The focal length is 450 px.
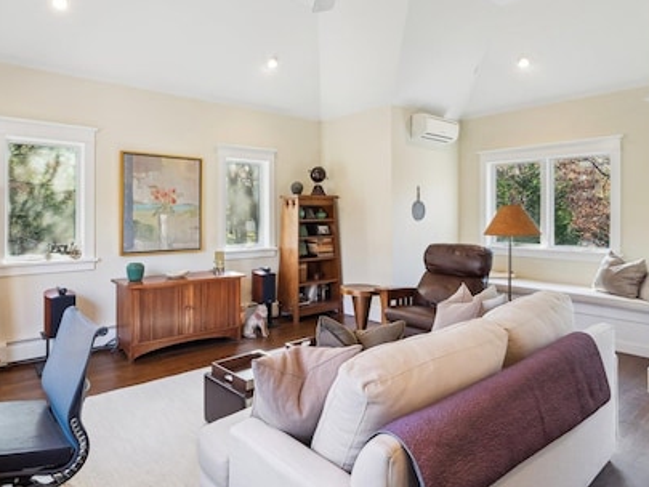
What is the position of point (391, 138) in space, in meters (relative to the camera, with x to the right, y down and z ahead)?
(0.80, -1.29, 5.52)

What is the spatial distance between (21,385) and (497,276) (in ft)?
17.7

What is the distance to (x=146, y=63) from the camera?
4287mm

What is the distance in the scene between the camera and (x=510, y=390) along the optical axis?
1680mm

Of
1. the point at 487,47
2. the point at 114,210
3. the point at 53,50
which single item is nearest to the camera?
the point at 53,50

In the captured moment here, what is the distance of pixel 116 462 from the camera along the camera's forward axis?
8.10 ft

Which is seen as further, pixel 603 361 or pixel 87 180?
pixel 87 180

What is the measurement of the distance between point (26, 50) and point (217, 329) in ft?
10.5

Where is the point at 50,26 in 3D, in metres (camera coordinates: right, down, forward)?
(-2.38, -1.88, 3.54)

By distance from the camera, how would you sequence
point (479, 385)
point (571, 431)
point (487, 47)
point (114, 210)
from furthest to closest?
point (487, 47)
point (114, 210)
point (571, 431)
point (479, 385)

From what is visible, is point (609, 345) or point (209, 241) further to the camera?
point (209, 241)

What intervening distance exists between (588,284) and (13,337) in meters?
6.03

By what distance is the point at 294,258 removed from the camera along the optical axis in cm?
563

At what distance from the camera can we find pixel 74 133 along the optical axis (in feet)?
13.3

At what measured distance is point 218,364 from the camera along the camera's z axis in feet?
8.80

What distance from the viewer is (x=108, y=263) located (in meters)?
4.39

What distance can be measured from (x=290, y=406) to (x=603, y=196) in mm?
5145

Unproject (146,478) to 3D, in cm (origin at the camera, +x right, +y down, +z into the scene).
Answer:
(-94, 122, 235)

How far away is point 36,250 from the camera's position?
3985mm

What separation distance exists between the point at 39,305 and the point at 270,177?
9.86 ft

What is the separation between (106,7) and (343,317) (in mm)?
4345

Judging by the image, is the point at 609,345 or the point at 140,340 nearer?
the point at 609,345

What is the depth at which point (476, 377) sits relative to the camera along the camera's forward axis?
5.65 ft
